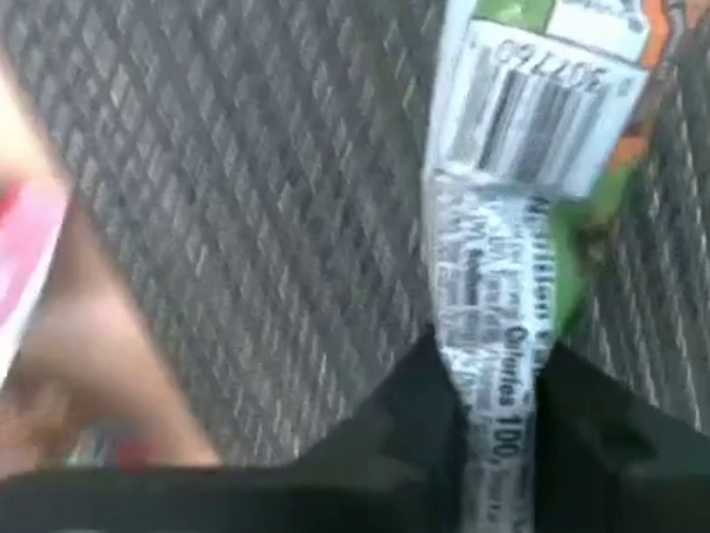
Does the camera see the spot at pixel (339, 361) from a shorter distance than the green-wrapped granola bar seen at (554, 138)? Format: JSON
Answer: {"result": false}
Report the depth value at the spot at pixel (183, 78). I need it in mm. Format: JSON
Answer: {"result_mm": 103}
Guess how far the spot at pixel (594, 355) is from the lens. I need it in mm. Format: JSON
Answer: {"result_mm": 109}
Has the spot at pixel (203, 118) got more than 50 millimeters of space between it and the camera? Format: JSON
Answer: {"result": true}
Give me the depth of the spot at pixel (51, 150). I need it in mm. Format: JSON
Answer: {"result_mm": 112}
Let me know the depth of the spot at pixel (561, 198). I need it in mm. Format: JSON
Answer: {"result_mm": 78}
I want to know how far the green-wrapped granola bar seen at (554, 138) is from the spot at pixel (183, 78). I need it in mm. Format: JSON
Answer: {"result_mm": 66}
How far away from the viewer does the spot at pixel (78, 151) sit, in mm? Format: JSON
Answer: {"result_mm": 111}
